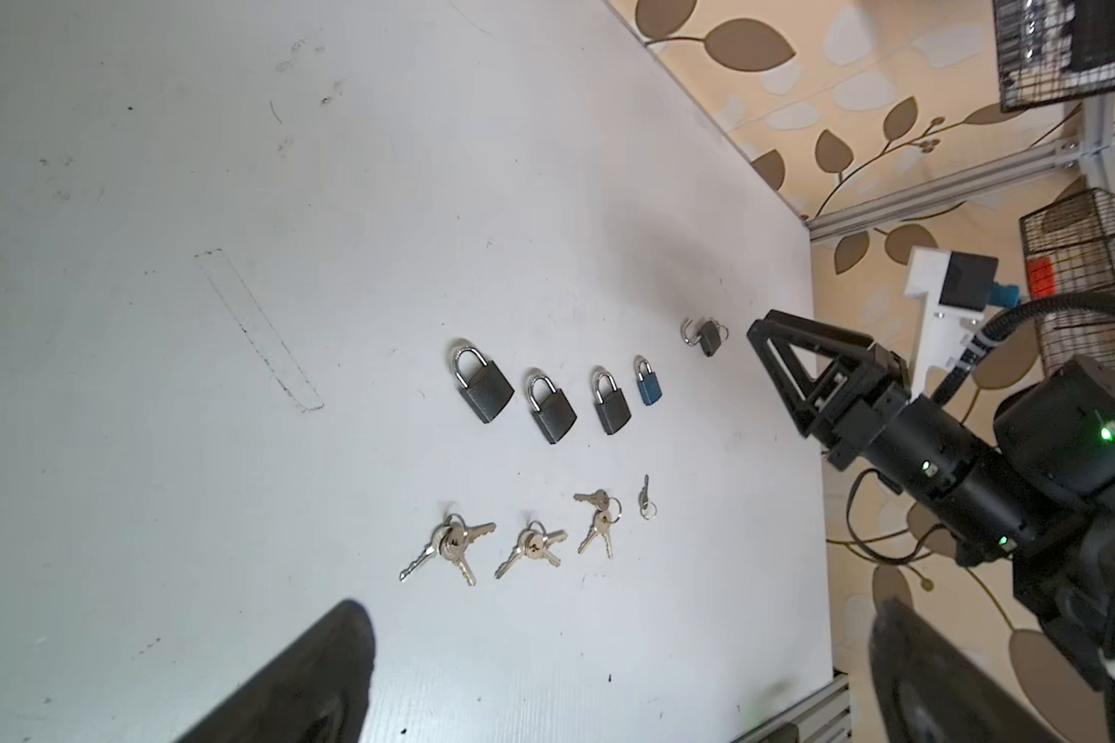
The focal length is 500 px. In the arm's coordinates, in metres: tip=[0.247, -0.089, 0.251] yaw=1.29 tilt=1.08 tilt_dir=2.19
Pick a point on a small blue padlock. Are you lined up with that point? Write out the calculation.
Small blue padlock: pixel (648, 382)
Going straight down, the gripper lands at: (243, 560)
Error right in the picture ≈ 0.302 m
Error up in the picture ≈ 0.133 m
Picture right, in the arm's axes = (cos(yaw), sin(yaw)) = (cos(1.29), sin(1.29)) = (0.277, 0.961)
Picture up, in the arm's axes = (-sin(yaw), cos(yaw)) = (-0.961, 0.277)
Move = error right × picture right + error up × picture up = 0.302 × (0.277, 0.961) + 0.133 × (-0.961, 0.277) = (-0.044, 0.327) m
Goal = tip + move = (0.247, -0.089) + (-0.044, 0.327) = (0.203, 0.238) m
Length of the move = √((-0.044)² + 0.327²) = 0.330 m
Lined up (within 0.02 m)? 0.330 ≥ 0.02, so no
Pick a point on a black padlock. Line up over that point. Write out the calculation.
Black padlock: pixel (613, 413)
Going straight down, the gripper lands at: (243, 560)
Error right in the picture ≈ 0.250 m
Error up in the picture ≈ 0.097 m
Picture right, in the arm's axes = (cos(yaw), sin(yaw)) = (cos(1.29), sin(1.29)) = (0.277, 0.961)
Picture up, in the arm's axes = (-sin(yaw), cos(yaw)) = (-0.961, 0.277)
Move = error right × picture right + error up × picture up = 0.250 × (0.277, 0.961) + 0.097 × (-0.961, 0.277) = (-0.024, 0.267) m
Goal = tip + move = (0.247, -0.089) + (-0.024, 0.267) = (0.223, 0.178) m
Length of the move = √((-0.024)² + 0.267²) = 0.268 m
Already lined up (within 0.02 m)? 0.268 ≥ 0.02, so no
